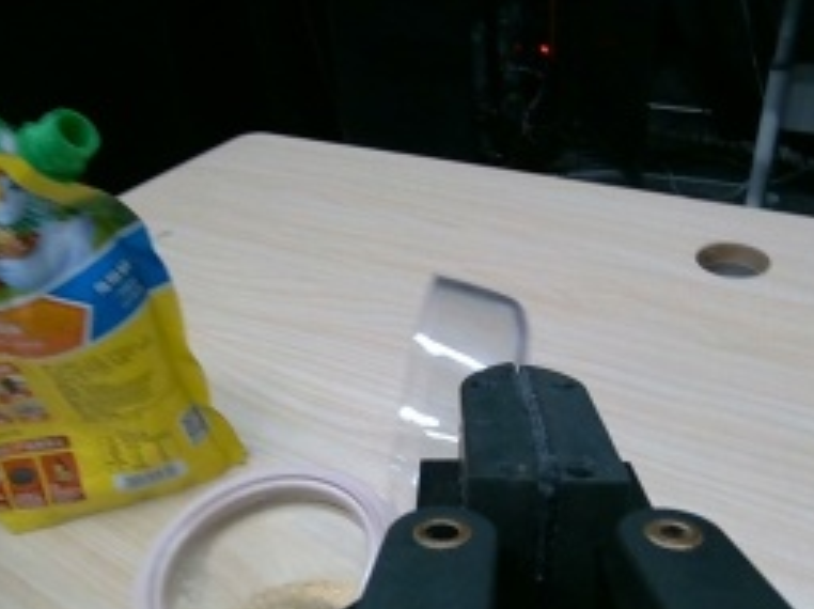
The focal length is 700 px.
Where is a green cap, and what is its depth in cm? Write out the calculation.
Pixel: (59, 139)
Edge pixels: (37, 164), (85, 116)
Size in pixels = sqrt((85 - 37)^2 + (164 - 116)^2) = 68 px
Real size ≈ 2.3 cm
Distance from the camera = focal length * real size / size in pixels = 700 * 2.3 / 68 = 23.7 cm
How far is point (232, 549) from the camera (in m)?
0.327
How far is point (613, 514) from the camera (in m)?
0.082
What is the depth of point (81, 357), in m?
0.294
